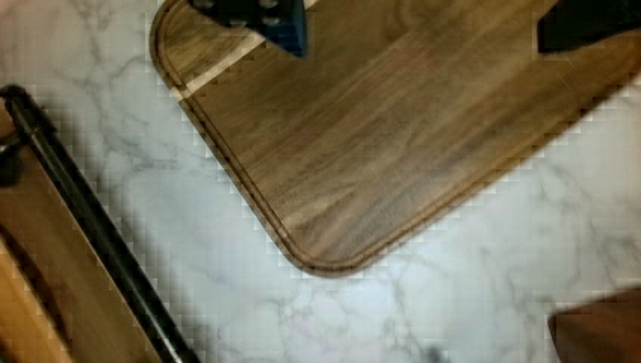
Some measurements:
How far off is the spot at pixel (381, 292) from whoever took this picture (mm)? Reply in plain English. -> Seen from the camera, the spot at pixel (381, 292) lies at a depth of 423 mm.
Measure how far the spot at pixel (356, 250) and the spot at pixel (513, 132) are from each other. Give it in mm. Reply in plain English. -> The segment joining the spot at pixel (356, 250) and the spot at pixel (513, 132) has a length of 171 mm.
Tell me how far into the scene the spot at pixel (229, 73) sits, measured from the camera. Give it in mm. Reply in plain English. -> From the lens, the spot at pixel (229, 73) is about 432 mm away.
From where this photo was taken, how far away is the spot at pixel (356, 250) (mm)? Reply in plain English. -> The spot at pixel (356, 250) has a depth from the camera of 412 mm.
